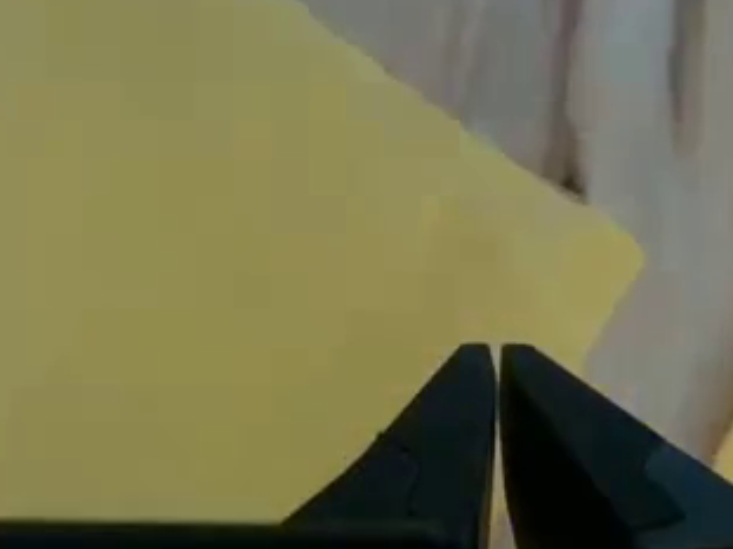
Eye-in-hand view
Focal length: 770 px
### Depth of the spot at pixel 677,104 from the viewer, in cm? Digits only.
20.9

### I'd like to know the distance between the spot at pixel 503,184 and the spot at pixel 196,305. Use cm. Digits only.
8.3

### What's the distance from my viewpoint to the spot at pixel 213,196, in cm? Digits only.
18.8

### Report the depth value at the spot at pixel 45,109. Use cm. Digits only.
18.8

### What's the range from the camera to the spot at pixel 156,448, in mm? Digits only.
170

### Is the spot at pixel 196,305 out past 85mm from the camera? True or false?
true

